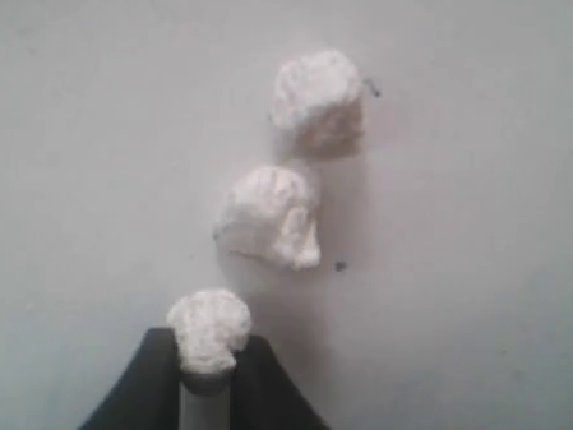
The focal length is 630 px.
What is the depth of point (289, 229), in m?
0.11
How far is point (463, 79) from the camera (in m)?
0.12
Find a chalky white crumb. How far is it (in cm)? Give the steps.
Position in the image: (211, 320)
Endpoints: (177, 341), (250, 319)
Size in the image = sqrt((250 - 177)**2 + (341 - 319)**2) = 76 px
True size ~ 1.4 cm
Depth = focal length * true size / size in the image = 630 * 1.4 / 76 = 11.6 cm
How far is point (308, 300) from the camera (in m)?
0.13
